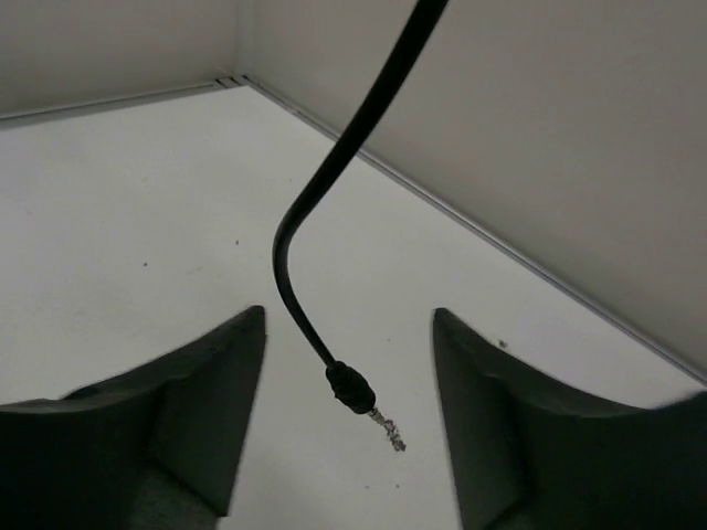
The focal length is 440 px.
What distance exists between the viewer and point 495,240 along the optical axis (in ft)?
1.95

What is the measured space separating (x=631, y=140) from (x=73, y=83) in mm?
719

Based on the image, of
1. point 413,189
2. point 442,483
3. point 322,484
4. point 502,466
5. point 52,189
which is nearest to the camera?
point 502,466

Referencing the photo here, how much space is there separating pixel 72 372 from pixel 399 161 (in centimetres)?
50.7

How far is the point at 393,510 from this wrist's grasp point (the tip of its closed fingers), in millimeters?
223

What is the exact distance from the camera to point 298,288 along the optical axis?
1.422ft

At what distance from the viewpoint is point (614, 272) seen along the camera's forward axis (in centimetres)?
53.6

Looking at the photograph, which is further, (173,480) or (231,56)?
(231,56)

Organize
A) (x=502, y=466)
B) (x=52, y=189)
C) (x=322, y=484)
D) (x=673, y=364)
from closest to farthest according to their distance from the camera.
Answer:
1. (x=502, y=466)
2. (x=322, y=484)
3. (x=52, y=189)
4. (x=673, y=364)

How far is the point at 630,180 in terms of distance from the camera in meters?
0.48

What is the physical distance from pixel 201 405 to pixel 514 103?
537 millimetres

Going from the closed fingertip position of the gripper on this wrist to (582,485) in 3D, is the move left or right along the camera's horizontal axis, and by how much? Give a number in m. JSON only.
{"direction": "right", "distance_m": 0.033}

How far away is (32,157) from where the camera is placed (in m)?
0.47

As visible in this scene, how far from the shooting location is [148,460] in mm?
72

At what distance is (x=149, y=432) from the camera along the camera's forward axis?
7.2cm

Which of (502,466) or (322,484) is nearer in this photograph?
(502,466)

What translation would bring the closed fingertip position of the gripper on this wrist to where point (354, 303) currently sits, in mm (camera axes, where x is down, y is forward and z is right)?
(22, 289, -4)

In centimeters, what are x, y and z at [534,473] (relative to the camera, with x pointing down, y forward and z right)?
(3.0, 6.0, 2.4)

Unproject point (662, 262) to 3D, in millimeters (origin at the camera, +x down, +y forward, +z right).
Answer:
(0, 497, 346)

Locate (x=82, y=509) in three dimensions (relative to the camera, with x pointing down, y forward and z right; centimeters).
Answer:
(3.5, 6.0, -3.9)

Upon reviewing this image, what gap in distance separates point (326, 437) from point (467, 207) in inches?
16.16

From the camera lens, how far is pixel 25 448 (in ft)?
0.16

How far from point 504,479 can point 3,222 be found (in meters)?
0.49

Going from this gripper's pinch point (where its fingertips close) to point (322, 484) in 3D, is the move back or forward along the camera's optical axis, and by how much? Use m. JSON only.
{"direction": "forward", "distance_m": 0.157}

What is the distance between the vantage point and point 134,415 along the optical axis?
0.07 metres

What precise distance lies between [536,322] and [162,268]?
0.40m

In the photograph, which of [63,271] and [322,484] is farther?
[63,271]
